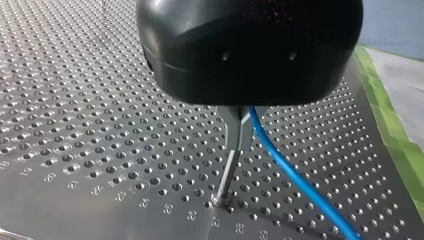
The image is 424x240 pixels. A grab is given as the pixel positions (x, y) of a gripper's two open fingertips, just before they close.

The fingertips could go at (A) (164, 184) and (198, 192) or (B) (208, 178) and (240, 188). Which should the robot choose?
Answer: B

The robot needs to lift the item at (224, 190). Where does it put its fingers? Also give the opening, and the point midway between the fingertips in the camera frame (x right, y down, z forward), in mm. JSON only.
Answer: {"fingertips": [[208, 178], [241, 189]], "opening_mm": 29, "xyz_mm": [8, 46, 256]}

